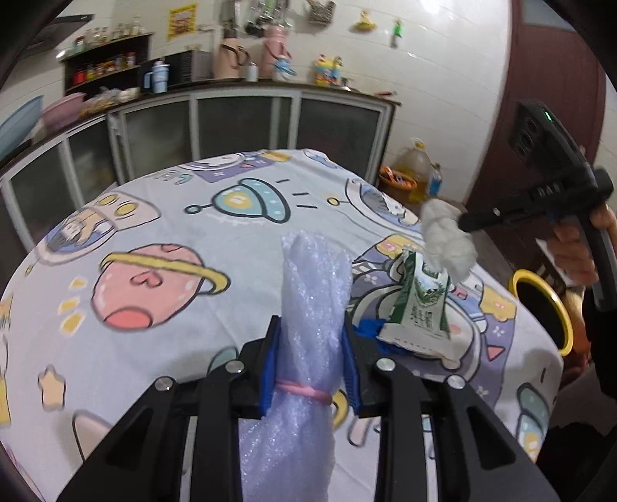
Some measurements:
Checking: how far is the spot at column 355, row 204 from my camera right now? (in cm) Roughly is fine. 43 cm
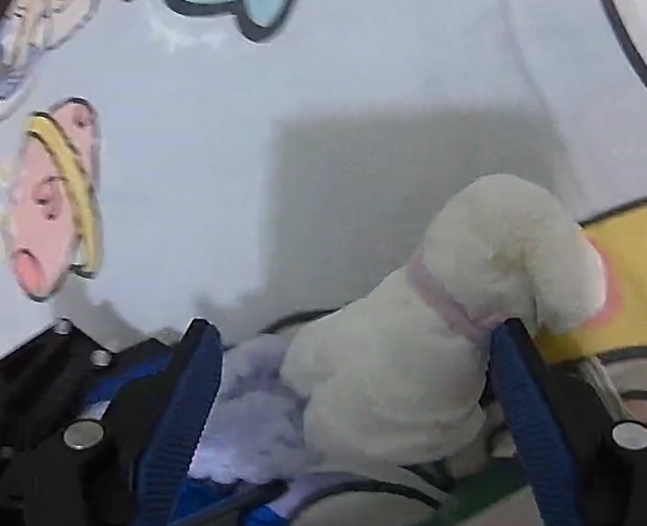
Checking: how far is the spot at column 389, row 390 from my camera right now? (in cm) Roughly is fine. 13 cm
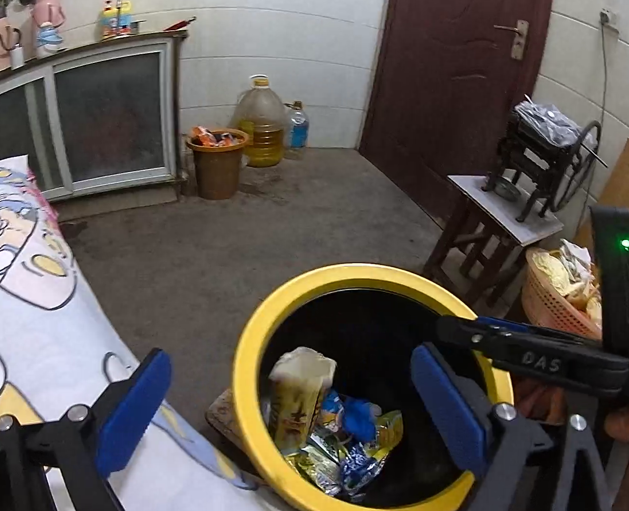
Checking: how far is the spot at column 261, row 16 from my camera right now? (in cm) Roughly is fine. 123 cm
